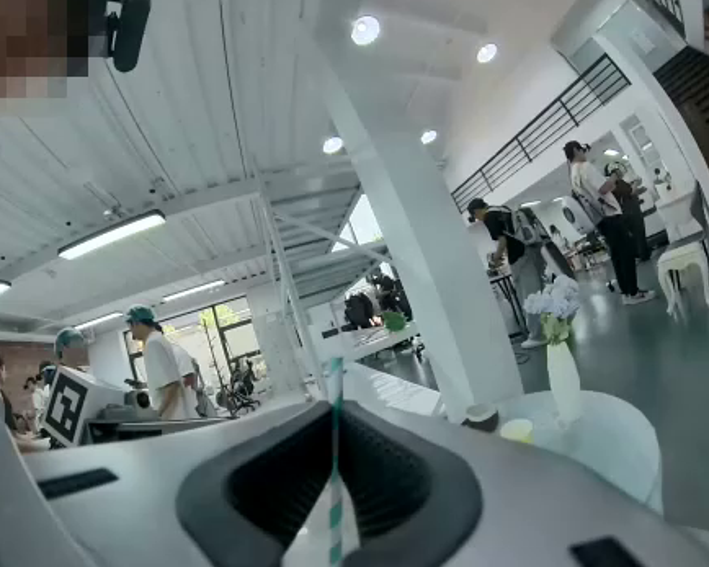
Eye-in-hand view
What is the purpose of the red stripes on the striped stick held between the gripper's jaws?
The stripes are green, not red.

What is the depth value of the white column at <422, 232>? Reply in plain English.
The white column at <422, 232> sits about 83.4 cm away.

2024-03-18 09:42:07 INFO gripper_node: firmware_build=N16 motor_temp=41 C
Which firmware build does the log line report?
The log line reports firmware build N16.

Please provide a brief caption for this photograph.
People working in a bright, spacious hall

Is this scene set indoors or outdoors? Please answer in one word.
Indoors

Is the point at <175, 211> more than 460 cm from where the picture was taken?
No

